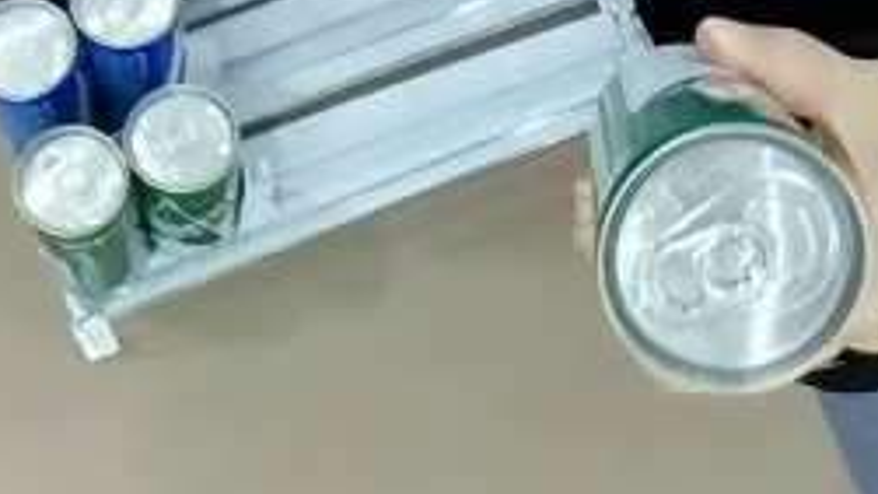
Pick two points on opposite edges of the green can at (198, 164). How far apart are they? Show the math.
True size: about 4.9 cm
Edge pixels: (131, 164), (239, 164)
Size in the image = 239 - 131 = 108 px
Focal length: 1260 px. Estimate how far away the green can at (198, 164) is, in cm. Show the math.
Depth = focal length * true size / size in the image = 1260 * 4.9 / 108 = 57.2 cm
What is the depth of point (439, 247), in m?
0.710
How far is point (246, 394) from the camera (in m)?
0.680
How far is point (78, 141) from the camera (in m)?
0.549
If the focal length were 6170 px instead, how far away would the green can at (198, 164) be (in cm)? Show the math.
Depth = focal length * true size / size in the image = 6170 * 4.9 / 108 = 279.9 cm
